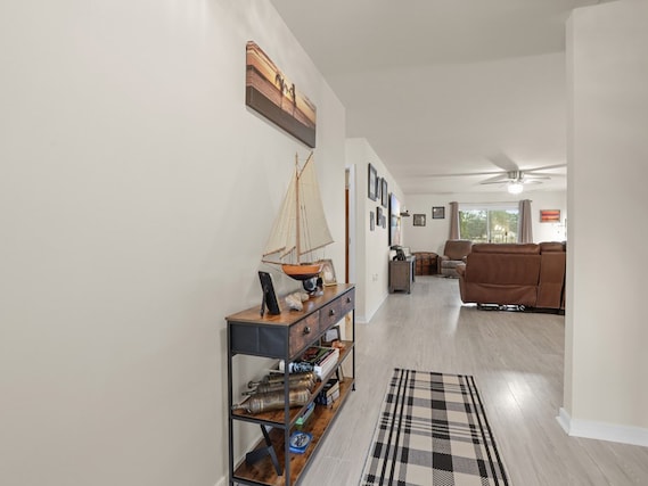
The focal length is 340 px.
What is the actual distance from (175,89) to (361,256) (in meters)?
3.47

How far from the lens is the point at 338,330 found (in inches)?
104

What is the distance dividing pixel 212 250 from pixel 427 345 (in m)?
2.76

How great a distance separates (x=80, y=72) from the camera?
2.81 feet

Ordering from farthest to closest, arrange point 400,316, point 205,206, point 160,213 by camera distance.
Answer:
point 400,316, point 205,206, point 160,213

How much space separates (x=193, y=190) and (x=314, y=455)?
1376 millimetres

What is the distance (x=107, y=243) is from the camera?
0.94 meters

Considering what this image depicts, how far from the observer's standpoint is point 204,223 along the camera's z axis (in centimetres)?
134

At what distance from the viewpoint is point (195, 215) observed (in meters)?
1.28

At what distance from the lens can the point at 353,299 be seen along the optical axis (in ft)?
8.11

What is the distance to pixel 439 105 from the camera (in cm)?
335

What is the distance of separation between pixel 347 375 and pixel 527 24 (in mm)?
2672

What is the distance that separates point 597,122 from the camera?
75.3 inches

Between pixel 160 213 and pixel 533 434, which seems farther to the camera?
pixel 533 434

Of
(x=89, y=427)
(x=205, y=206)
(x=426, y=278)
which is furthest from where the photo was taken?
(x=426, y=278)

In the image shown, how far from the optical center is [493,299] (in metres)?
5.02

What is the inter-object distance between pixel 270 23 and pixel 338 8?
39 cm

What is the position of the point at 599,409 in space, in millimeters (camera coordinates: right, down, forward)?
(1536, 927, 1920)

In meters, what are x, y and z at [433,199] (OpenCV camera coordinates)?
(3.23, -1.27, 10.16)

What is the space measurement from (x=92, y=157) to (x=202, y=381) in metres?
0.89

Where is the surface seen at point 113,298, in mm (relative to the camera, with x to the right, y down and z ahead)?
(-585, 155, 955)

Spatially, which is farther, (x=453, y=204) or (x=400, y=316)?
(x=453, y=204)
